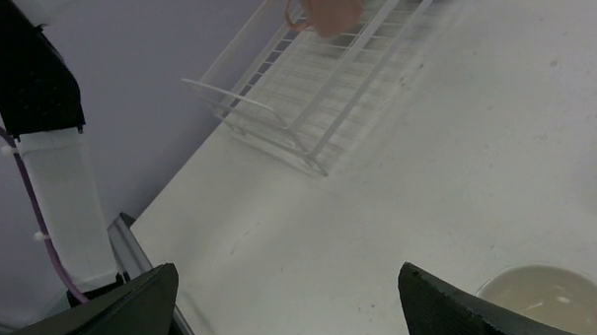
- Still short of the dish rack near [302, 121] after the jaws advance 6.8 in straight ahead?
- yes
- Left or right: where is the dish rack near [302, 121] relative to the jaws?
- right
